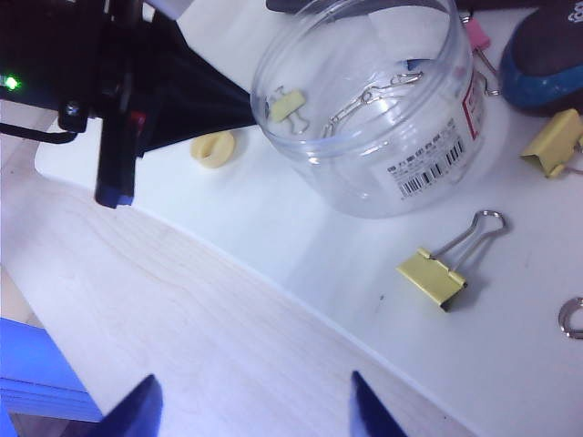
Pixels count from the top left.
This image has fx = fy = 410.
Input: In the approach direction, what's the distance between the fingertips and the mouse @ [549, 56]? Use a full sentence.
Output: Moving straight along its axis, the tool tip reaches the level of the mouse @ [549, 56] after 118 mm.
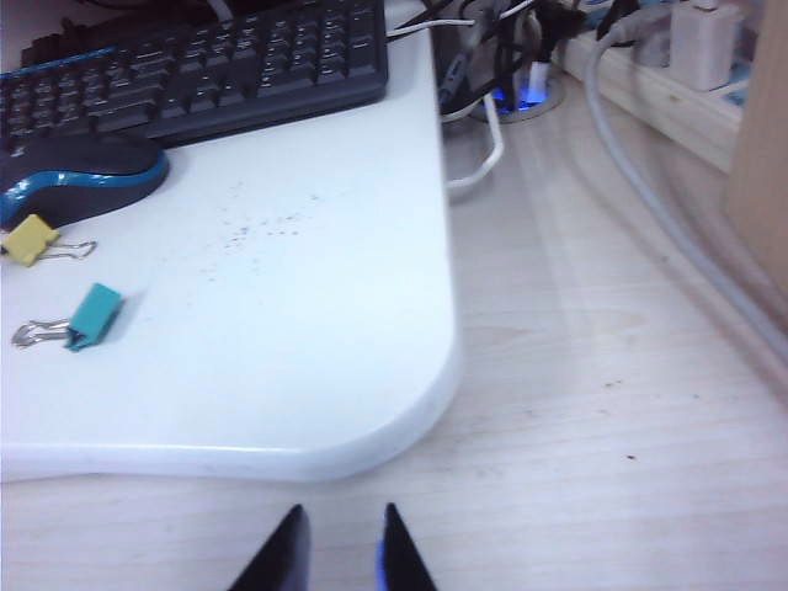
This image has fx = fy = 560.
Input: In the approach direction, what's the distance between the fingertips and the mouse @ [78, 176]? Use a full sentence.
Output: Moving straight along its axis, the tool tip reaches the level of the mouse @ [78, 176] after 218 mm.
